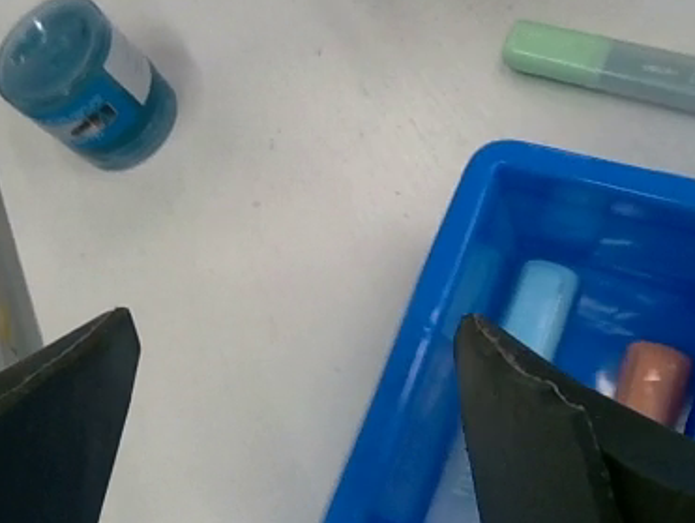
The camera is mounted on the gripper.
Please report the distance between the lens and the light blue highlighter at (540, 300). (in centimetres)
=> Close to 28.6cm.
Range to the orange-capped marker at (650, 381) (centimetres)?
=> Close to 26.3cm.
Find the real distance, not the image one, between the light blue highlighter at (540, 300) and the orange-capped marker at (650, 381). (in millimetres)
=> It's about 49mm.
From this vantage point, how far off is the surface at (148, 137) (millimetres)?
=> 389mm or so.
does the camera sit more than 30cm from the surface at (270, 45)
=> yes
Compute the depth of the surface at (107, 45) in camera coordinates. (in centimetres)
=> Somewhere near 34.4cm.
